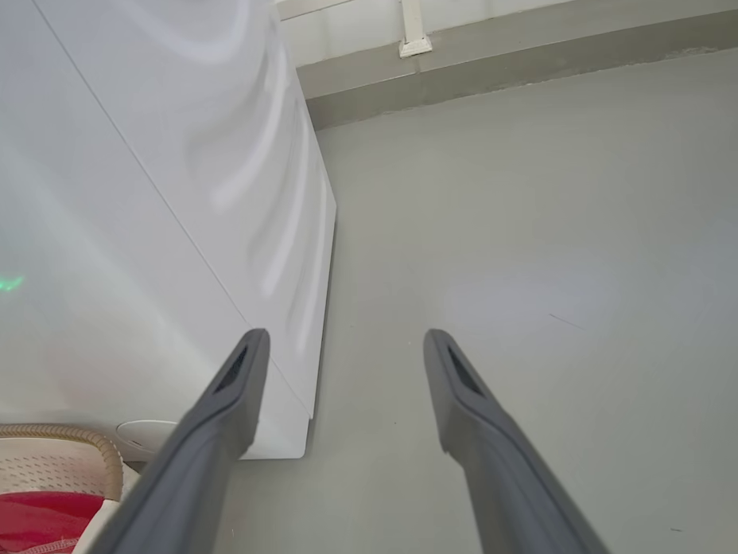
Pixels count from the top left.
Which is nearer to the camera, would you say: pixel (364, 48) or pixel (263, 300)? Pixel (263, 300).
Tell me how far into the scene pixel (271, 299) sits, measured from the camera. Approximately 15.4 inches.
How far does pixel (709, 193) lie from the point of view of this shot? Approximately 25.0 inches.
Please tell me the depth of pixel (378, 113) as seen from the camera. Approximately 38.7 inches.
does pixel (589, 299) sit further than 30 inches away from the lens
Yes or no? No.
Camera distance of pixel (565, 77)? Approximately 37.7 inches.
